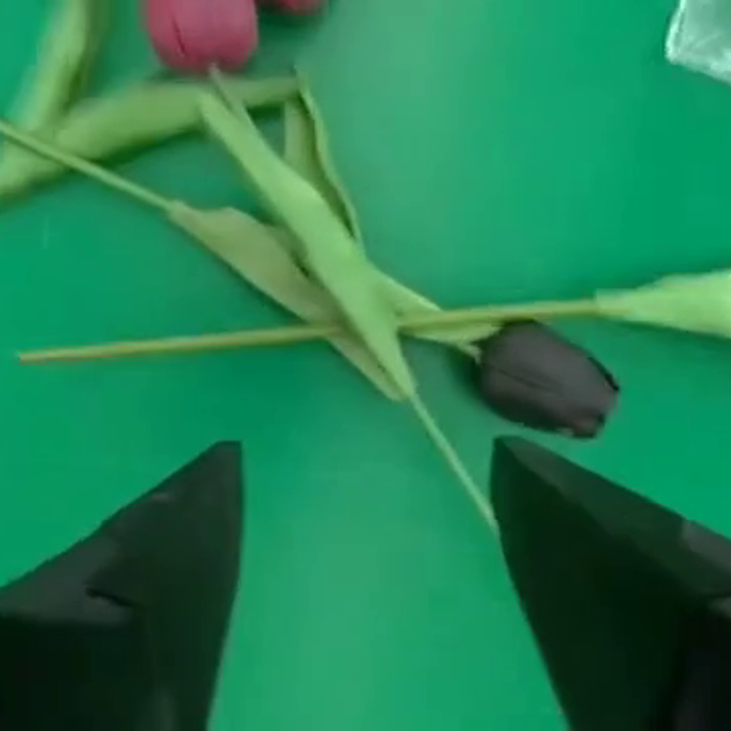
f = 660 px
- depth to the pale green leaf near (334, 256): 8 inches
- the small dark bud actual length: 2 inches
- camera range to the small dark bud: 8 inches
